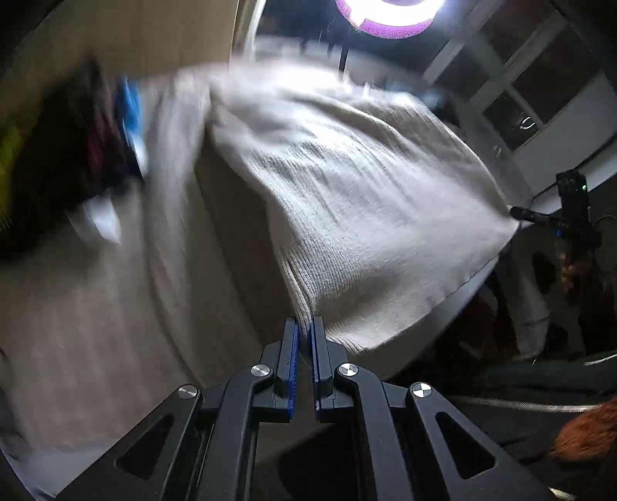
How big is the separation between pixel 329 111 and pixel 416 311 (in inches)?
9.06

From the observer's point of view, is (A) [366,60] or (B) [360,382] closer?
(B) [360,382]

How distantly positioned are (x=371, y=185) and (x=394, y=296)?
0.303 ft

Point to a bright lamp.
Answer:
[388,16]

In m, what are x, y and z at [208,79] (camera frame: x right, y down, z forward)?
(-0.177, -0.333, 0.319)

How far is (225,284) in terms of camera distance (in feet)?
0.728

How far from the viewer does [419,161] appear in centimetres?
21.1

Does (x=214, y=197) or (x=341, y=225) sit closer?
(x=341, y=225)

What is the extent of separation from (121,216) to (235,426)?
25.8 centimetres

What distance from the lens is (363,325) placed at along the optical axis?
129 mm

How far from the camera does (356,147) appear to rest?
0.204 meters

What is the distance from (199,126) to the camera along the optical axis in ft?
0.899

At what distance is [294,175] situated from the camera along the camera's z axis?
0.559ft

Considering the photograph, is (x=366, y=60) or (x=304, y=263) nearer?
(x=304, y=263)

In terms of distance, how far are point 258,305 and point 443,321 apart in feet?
0.820

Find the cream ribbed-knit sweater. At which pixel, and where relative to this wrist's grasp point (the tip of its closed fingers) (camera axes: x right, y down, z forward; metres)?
(365,216), offset (0.043, -0.065, 0.030)

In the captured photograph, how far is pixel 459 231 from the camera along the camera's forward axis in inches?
6.92

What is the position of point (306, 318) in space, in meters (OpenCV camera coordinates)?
(0.001, 0.028, 0.114)

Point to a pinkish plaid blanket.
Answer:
(76,315)

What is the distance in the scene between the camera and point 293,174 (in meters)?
0.171
